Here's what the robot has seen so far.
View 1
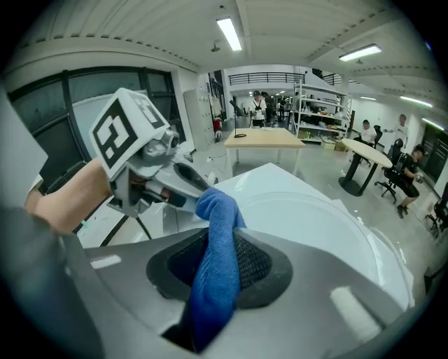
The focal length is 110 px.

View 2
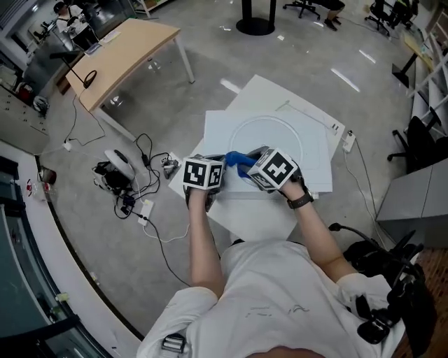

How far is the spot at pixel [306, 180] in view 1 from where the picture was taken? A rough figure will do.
Depth: 1.6 m.
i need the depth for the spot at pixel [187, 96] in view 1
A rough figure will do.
I'd estimate 2.4 m.
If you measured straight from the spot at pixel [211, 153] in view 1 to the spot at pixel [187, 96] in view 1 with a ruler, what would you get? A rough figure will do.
Approximately 1.8 m.
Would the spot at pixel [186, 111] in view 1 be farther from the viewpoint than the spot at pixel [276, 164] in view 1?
Yes.
